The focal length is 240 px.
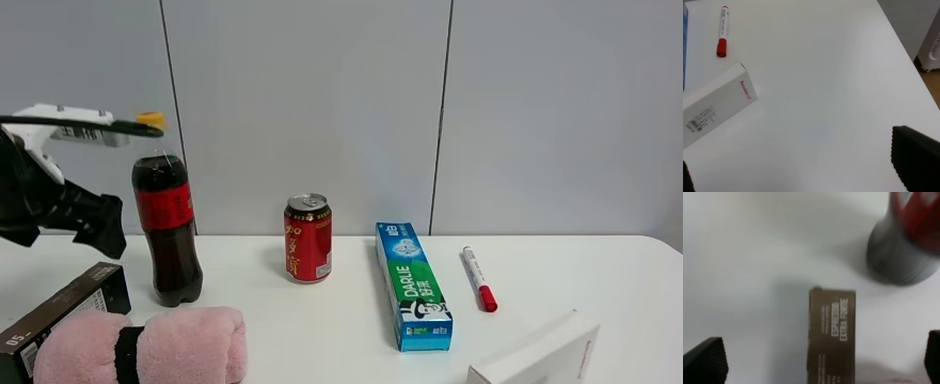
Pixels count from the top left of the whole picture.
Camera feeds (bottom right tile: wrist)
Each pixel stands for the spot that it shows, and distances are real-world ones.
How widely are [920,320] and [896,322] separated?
0.065 ft

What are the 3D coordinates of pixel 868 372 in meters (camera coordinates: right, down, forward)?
(0.047, 0.072, 0.211)

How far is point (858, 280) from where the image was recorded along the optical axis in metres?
0.217

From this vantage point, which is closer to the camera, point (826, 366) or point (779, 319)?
point (826, 366)

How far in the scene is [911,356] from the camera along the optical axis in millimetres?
210

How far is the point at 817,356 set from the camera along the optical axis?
149 mm

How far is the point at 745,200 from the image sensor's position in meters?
0.226

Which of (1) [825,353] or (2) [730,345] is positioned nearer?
(1) [825,353]

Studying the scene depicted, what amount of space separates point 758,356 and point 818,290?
0.103 meters

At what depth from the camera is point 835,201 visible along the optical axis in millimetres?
221

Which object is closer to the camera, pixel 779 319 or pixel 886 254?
pixel 886 254

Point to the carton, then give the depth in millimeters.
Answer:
(831, 333), 149 millimeters

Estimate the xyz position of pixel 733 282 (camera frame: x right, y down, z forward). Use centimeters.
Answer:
(-7.3, -0.7, 22.3)

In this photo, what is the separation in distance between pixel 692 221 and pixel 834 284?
0.473ft

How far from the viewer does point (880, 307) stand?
0.214 m

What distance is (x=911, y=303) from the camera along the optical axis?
21.3 centimetres

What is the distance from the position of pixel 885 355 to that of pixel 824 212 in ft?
0.450

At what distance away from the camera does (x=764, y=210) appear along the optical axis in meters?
0.225
